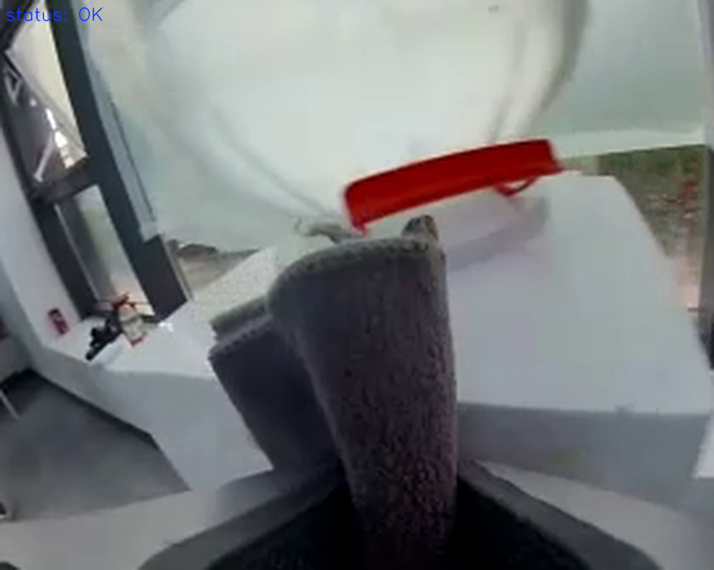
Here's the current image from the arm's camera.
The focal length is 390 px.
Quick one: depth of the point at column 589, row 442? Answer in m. Around 0.105 meters.
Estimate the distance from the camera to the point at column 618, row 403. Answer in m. The point at column 618, row 403 sits about 0.096 meters away.
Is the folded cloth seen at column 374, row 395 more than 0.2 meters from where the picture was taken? no
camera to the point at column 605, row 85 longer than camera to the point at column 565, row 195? yes
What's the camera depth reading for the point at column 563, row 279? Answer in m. It's 0.153 meters away.
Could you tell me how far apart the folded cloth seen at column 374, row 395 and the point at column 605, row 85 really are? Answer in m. 0.701 meters
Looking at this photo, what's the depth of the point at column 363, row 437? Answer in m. About 0.090 meters.
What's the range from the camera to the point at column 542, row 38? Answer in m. 0.143 meters, roughly.
